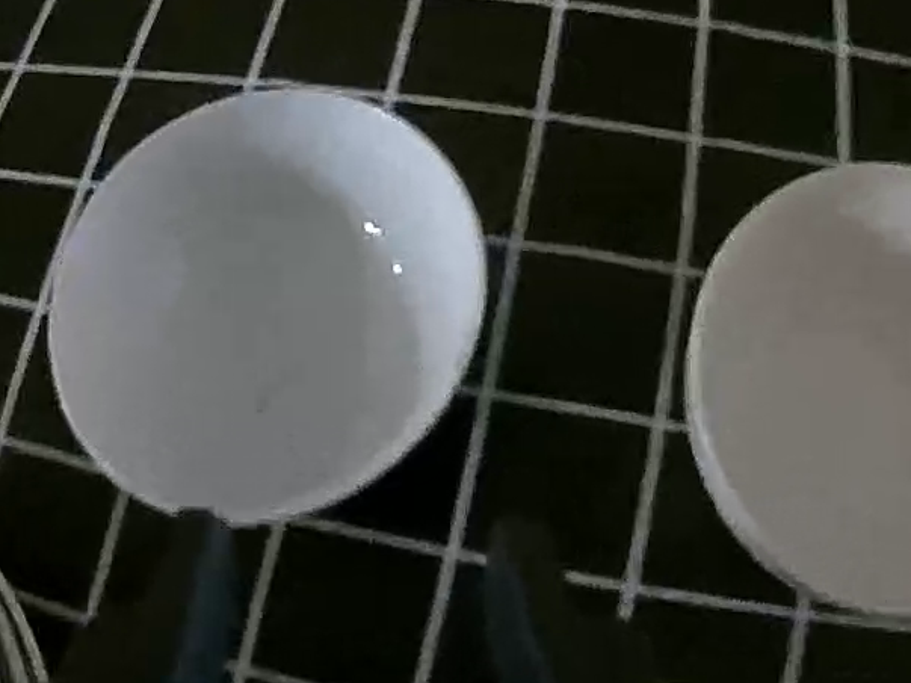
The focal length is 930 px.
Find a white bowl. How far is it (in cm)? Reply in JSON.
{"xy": [274, 286], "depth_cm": 25.6}
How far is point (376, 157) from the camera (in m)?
0.233
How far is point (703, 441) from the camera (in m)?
0.186
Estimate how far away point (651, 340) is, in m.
0.250
